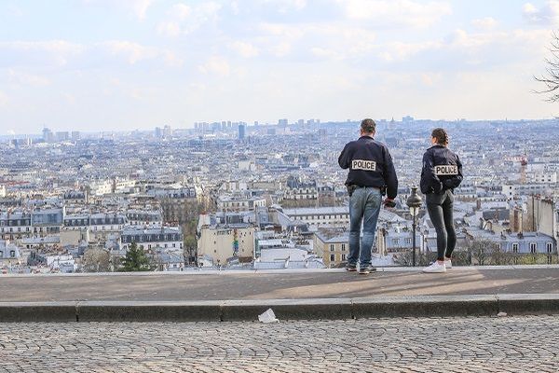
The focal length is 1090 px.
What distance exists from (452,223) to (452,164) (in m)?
0.84

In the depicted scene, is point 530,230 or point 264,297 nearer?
point 264,297

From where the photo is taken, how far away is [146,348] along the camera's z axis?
376 inches

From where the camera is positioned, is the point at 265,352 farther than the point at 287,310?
No

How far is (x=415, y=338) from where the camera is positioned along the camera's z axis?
32.0 feet

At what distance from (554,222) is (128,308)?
41.2 meters

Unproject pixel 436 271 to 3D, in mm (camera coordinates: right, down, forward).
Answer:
(1889, 1026, 13133)

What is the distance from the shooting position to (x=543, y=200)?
57312mm

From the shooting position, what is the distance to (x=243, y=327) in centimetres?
1062

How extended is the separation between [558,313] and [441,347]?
213 centimetres

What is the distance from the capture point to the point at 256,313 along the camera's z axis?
1102cm

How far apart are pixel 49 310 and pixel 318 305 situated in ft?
9.05

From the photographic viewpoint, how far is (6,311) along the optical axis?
11.2 m

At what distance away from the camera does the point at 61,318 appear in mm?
11195

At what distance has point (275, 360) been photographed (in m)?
8.93

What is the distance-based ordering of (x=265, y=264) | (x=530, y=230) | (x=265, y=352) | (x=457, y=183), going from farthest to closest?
(x=530, y=230) → (x=265, y=264) → (x=457, y=183) → (x=265, y=352)

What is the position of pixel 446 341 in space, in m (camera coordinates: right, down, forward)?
(1.46, 1.35, 9.53)

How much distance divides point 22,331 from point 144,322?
4.02 ft

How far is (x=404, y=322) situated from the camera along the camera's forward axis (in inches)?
420

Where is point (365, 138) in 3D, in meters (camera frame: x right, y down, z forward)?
(1.06, -0.59, 13.40)

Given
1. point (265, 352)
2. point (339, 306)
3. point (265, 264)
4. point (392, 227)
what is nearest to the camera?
point (265, 352)

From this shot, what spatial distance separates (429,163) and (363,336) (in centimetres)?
411

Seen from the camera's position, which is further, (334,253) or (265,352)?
(334,253)
